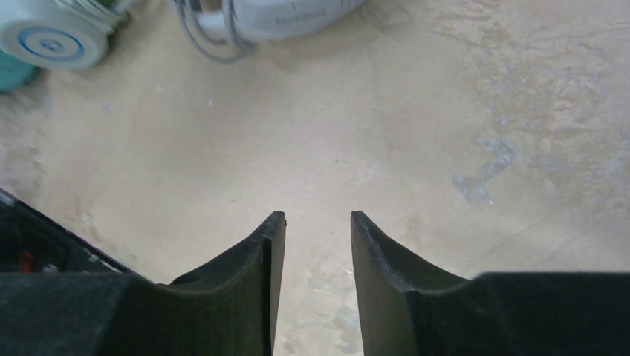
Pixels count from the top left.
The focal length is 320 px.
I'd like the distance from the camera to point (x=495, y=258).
approximately 267 mm
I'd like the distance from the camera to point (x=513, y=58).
approximately 251 mm
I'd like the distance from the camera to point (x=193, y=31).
approximately 337 mm
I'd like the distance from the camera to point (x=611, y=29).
approximately 231 mm
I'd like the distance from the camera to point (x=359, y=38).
approximately 288 mm
